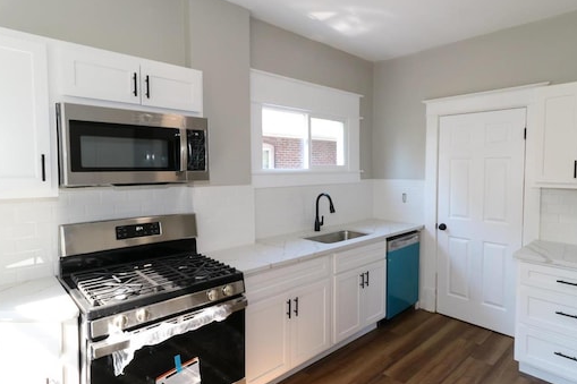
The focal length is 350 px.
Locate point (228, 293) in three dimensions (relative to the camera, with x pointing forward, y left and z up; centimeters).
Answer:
(196, 32, -56)

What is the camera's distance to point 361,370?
8.57 feet

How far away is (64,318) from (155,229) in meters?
0.81

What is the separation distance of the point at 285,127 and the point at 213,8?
1116 millimetres

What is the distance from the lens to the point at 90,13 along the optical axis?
213 centimetres

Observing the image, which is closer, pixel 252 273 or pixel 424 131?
pixel 252 273

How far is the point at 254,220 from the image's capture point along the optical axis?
9.62 feet

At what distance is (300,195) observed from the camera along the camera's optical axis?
333cm

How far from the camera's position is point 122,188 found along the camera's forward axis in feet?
7.37

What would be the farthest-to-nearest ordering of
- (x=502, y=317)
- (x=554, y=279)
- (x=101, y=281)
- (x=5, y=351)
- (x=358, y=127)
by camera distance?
(x=358, y=127)
(x=502, y=317)
(x=554, y=279)
(x=101, y=281)
(x=5, y=351)

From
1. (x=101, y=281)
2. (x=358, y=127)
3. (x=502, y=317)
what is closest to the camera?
(x=101, y=281)

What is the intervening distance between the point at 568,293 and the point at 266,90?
8.78 ft

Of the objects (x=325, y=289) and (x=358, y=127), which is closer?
(x=325, y=289)

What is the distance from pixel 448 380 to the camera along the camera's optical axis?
8.07 feet

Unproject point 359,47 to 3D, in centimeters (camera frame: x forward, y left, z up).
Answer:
(347, -71, 144)

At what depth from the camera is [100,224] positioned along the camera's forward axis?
2107 mm

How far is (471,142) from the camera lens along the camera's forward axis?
3.22 meters

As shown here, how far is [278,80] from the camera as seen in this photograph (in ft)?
10.1

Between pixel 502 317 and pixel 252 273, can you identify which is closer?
pixel 252 273

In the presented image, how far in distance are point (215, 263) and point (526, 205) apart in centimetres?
258

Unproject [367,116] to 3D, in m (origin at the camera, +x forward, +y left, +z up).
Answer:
(3.98, -0.91, 0.86)

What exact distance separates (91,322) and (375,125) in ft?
11.0

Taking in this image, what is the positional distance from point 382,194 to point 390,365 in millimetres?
1889
